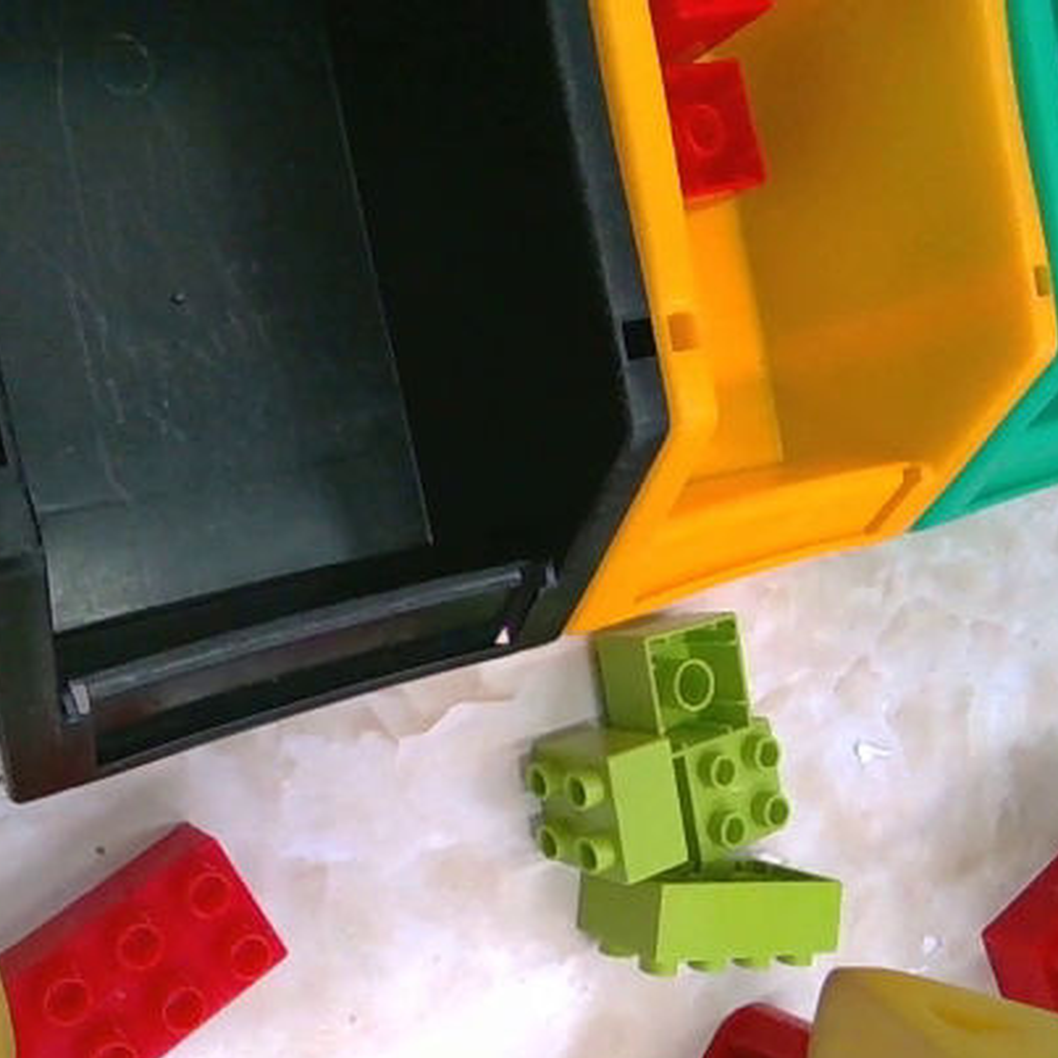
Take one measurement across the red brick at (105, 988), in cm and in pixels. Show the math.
Real size ~ 3.4 cm
Opposite edges: (51, 920), (159, 1056)
Apparent size = sqrt((159 - 51)**2 + (1056 - 920)**2) = 174 px
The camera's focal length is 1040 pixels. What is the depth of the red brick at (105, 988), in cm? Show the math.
Distance from the camera = focal length * real size / apparent size = 1040 * 3.4 / 174 = 20.3 cm
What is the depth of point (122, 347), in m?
0.217
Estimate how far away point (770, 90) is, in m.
0.279
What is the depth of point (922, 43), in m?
0.241
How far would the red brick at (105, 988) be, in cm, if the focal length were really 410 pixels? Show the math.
Distance from the camera = focal length * real size / apparent size = 410 * 3.4 / 174 = 8.0 cm
